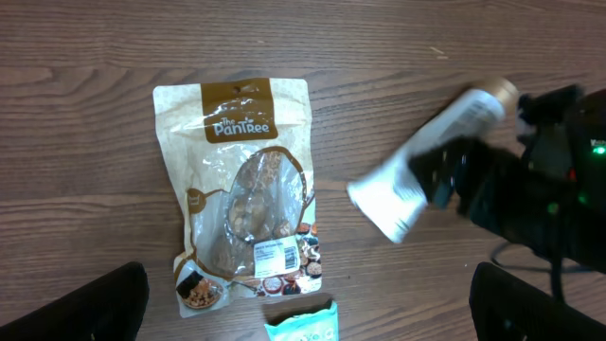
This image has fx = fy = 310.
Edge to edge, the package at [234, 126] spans 134 millimetres.
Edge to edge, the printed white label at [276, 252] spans 46 millimetres.
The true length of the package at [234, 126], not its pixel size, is 217 millimetres.
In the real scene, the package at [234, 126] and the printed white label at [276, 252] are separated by 133 millimetres, point to point.
